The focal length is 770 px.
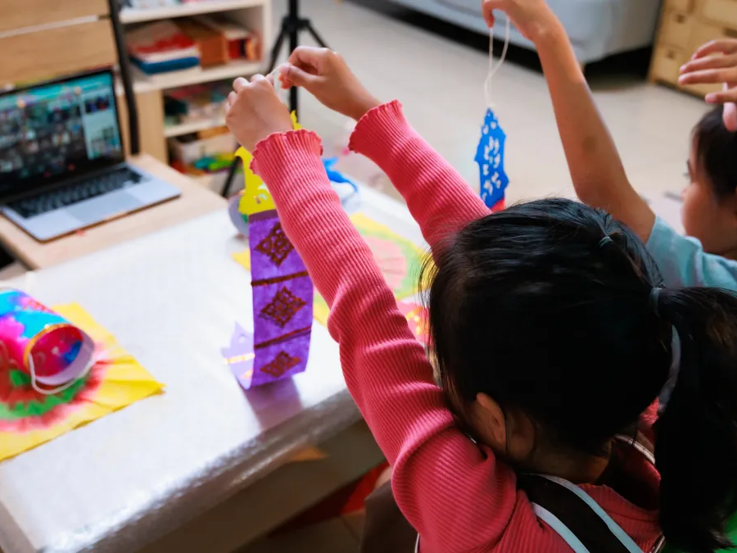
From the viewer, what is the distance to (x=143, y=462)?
34.9 inches

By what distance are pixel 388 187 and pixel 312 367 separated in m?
1.72

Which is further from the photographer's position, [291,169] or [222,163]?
[222,163]

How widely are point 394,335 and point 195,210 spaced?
1.08m

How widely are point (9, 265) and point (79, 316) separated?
110 centimetres

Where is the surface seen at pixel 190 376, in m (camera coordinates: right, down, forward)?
(-0.24, 0.13, 1.02)

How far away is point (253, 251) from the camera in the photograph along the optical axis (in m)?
0.89

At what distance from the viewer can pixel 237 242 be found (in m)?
1.32

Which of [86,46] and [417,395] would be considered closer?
[417,395]

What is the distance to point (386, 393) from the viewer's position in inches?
25.7

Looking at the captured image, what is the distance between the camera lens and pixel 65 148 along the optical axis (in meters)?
1.72

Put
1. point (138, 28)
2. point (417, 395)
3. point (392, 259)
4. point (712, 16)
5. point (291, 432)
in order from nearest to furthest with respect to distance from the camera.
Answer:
point (417, 395) < point (291, 432) < point (392, 259) < point (138, 28) < point (712, 16)

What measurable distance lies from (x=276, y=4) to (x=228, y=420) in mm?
4259

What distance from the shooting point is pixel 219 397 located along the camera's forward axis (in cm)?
99

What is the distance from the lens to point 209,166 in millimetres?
2687

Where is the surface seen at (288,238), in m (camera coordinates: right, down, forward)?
(-0.08, -0.04, 0.81)

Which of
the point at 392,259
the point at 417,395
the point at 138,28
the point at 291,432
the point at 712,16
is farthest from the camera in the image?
the point at 712,16

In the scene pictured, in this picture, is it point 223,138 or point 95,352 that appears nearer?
point 95,352

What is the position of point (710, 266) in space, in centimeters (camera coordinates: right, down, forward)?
(44, -1, 101)

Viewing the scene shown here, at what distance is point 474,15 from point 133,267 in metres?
3.34

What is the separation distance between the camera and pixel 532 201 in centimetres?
68

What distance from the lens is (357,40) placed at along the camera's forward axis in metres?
4.35

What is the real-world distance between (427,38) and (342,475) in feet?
12.4
